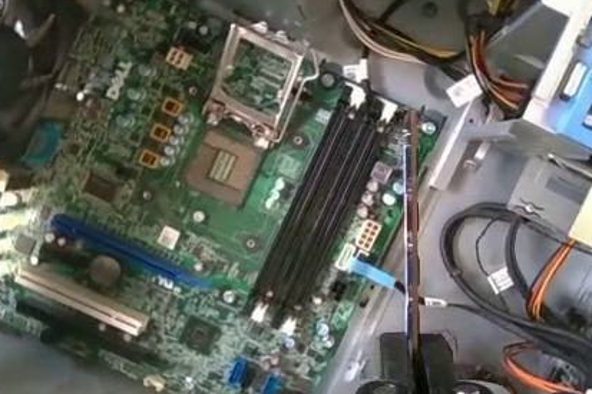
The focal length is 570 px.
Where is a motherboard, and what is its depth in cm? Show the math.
Position in the image: (215, 176)
Edge pixels: (130, 377), (271, 33)
Size in pixels = sqrt((271 - 130)**2 + (377 - 33)**2) = 372 px
True size ~ 24.6 cm
Distance = focal length * true size / size in pixels = 570 * 24.6 / 372 = 37.7 cm
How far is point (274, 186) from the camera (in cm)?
36.9
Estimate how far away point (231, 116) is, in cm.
36.1
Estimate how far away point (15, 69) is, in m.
0.279
